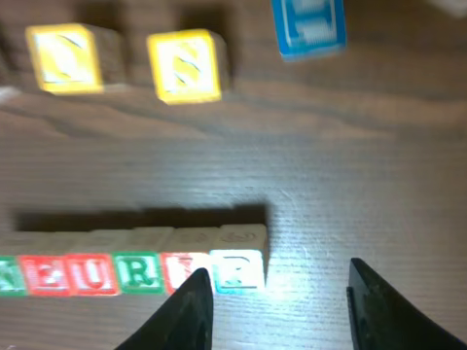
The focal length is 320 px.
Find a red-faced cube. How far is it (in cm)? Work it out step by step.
Location: (188, 246)
Edges: (161, 261), (210, 261)
Size in pixels = 210 - 161 = 49 px
Physical size ≈ 2.9 cm
Distance from the camera = focal length · physical size / size in pixels = 320 · 2.9 / 49 = 18.9 cm
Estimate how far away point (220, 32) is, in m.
0.170
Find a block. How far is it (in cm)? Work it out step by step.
Location: (188, 52)
Edges: (184, 30), (193, 102)
Size in pixels = √((193 - 184)² + (102 - 30)²) = 73 px
Physical size ≈ 3.2 cm
Distance from the camera = focal length · physical size / size in pixels = 320 · 3.2 / 73 = 14.0 cm
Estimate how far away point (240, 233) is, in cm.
19.4
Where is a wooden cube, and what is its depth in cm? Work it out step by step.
Location: (239, 253)
Edges: (239, 225), (239, 293)
Size in pixels = 293 - 225 = 68 px
Physical size ≈ 4.0 cm
Distance from the camera = focal length · physical size / size in pixels = 320 · 4.0 / 68 = 18.8 cm
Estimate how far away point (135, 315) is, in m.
0.237
